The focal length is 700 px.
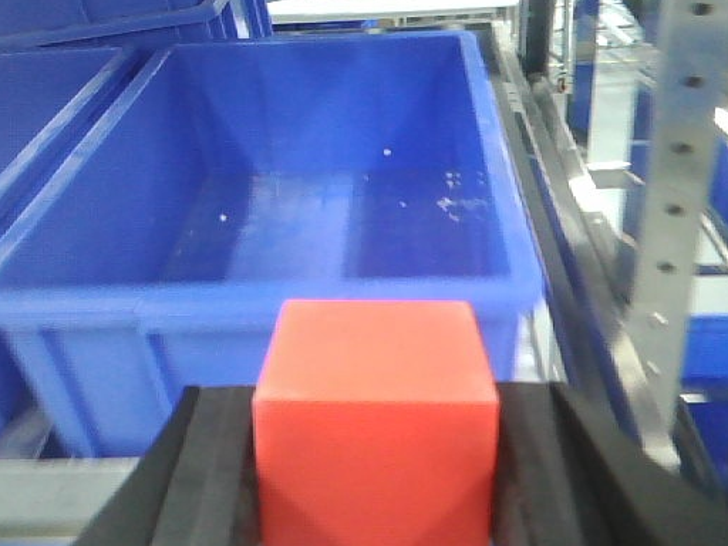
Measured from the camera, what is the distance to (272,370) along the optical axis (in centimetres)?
10.1

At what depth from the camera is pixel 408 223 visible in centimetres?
75.2

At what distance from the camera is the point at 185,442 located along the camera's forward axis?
96 mm

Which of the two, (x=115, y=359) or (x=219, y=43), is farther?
(x=219, y=43)

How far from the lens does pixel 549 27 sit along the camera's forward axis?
104.7cm

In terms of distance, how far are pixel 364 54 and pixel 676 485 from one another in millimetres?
722

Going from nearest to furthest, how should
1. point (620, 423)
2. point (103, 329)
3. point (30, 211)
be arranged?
point (103, 329) → point (30, 211) → point (620, 423)

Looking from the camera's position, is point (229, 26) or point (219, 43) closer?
point (219, 43)

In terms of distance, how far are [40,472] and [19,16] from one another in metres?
0.512

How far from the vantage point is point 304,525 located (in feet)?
0.345

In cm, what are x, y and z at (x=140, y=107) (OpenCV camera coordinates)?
(-21.2, -15.8, 66.6)

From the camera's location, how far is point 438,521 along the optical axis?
0.105 m

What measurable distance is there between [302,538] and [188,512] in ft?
0.090

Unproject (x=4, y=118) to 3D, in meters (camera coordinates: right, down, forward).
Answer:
(-0.392, -0.169, 0.773)

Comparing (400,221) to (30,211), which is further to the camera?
(400,221)

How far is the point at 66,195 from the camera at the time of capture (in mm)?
525

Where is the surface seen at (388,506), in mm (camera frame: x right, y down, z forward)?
(4, 33, 103)

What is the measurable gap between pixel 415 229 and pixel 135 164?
11.29 inches

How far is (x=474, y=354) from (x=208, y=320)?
0.327m

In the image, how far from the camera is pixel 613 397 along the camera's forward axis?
562mm

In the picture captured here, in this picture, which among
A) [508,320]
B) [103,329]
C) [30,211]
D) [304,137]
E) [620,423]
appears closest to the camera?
[508,320]

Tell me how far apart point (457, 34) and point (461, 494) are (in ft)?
2.302

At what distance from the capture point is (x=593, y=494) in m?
0.089
